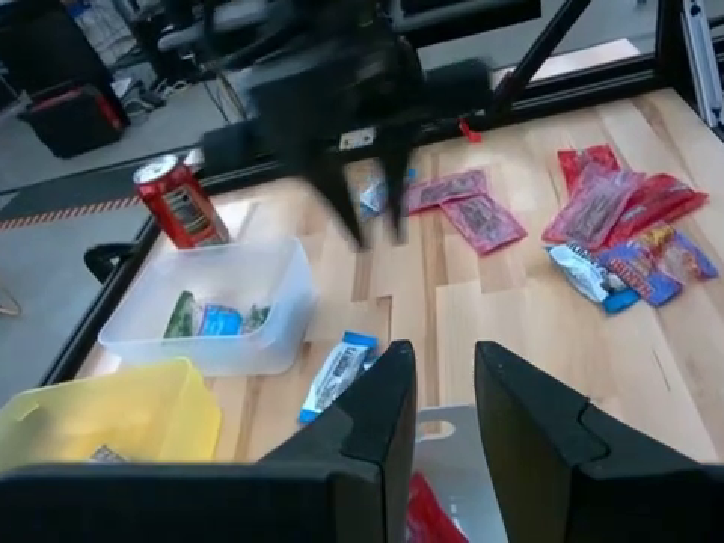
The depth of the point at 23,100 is 386.2 centimeters.
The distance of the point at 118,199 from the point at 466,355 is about 314.0 centimeters.
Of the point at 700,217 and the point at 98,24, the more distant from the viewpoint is the point at 98,24.
